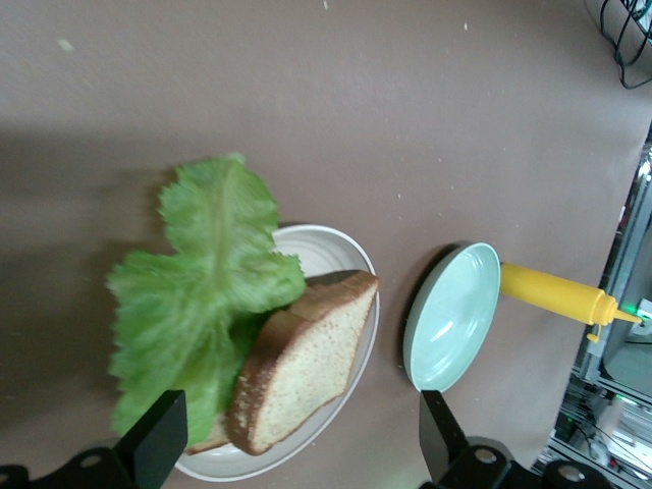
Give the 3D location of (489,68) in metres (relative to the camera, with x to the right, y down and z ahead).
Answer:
(0.179, -0.201, 0.437)

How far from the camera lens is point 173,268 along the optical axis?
19.8 cm

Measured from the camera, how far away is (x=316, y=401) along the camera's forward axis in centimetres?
27.1

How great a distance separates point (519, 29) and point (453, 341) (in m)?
0.400

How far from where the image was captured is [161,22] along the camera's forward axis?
0.668 feet

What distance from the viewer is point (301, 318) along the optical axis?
0.236 m

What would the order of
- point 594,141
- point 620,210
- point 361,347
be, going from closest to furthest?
1. point 361,347
2. point 594,141
3. point 620,210

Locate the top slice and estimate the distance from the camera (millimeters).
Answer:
(305, 368), 244 millimeters

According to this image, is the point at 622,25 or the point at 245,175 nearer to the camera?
the point at 245,175

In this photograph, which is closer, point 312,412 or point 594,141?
point 312,412

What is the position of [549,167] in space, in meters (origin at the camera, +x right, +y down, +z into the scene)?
(0.365, -0.135, 0.650)

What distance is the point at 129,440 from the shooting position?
4.56 inches

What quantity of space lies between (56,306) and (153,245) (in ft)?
0.188

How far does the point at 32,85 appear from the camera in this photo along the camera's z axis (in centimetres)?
17.5

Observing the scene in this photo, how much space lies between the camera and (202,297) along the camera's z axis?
8.12 inches

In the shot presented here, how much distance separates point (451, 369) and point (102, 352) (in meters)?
0.450

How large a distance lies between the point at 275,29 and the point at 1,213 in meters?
0.183

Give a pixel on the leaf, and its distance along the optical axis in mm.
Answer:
(203, 295), 207 mm

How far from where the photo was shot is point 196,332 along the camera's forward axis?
0.669 ft
